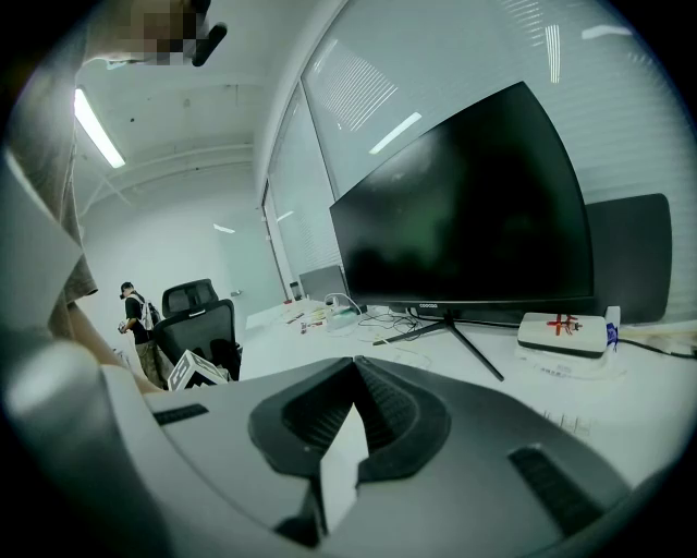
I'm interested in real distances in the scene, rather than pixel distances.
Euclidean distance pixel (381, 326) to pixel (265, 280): 2.57 m
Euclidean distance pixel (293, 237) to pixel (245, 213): 1.79 m
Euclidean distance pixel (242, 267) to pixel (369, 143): 2.71 m
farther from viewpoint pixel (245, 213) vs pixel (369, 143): pixel (245, 213)
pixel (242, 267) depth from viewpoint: 2.45 m
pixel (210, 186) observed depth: 2.19 m
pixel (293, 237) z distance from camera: 1.49 m
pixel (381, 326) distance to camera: 0.56 m
